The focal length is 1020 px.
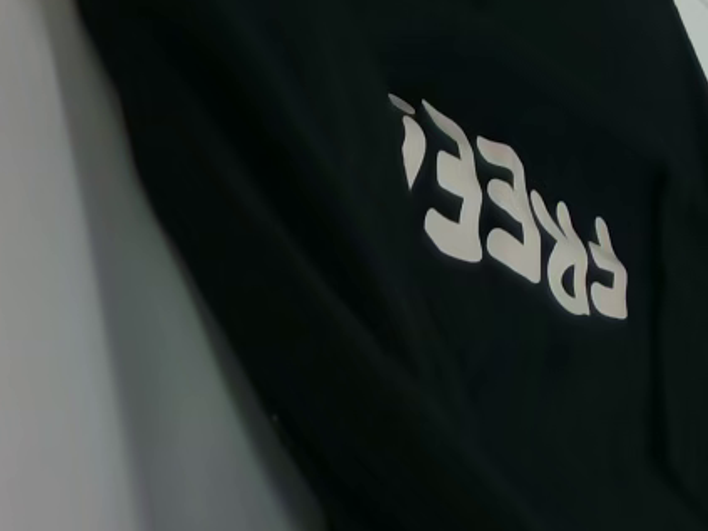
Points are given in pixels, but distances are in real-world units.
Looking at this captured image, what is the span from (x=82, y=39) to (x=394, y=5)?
0.126 meters

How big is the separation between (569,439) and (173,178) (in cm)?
17.5

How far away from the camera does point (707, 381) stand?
45.0 cm

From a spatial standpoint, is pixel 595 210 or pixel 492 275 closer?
pixel 492 275

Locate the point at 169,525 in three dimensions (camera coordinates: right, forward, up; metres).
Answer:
(-0.038, 0.212, -0.054)

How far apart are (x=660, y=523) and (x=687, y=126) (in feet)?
0.798

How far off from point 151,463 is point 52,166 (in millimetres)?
67

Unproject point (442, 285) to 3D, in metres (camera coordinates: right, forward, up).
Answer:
(0.027, 0.313, -0.006)

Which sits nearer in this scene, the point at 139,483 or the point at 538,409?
the point at 139,483

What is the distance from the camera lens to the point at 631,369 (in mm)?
398

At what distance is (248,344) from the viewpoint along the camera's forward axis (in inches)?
9.28

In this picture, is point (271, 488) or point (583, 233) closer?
point (271, 488)

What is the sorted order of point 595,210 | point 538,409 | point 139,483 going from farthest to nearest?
1. point 595,210
2. point 538,409
3. point 139,483

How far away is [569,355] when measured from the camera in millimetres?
362

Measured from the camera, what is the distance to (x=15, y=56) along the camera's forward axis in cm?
22.4

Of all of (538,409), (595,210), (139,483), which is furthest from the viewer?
(595,210)

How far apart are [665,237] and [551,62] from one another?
99 millimetres

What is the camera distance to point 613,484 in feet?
1.169

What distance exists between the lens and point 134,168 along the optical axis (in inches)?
9.44

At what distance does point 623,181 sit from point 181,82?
0.272 meters

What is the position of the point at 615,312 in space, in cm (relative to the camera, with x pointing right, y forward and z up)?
(10.4, 40.4, -1.9)

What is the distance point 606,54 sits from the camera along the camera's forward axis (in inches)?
19.15

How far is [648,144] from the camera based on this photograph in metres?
0.485
